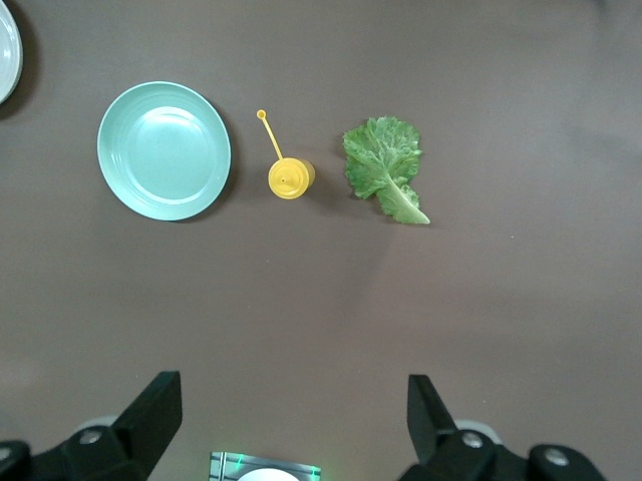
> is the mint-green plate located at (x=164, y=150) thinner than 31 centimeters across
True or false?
true
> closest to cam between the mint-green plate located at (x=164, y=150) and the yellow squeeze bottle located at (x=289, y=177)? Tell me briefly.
Should be the yellow squeeze bottle.
